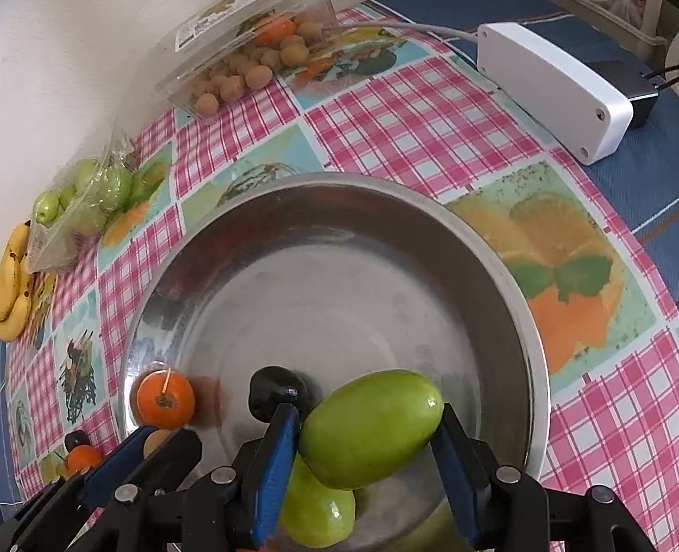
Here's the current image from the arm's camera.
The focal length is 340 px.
the green mango @ (371, 426) / the spot at (490, 275) distance = 7.5 cm
more remote of the spot at (259, 264) and the green mango @ (371, 426) = the spot at (259, 264)
range to the spot at (490, 275) = 12.4 cm
farther one between the spot at (542, 265) and the spot at (228, 309) = the spot at (228, 309)
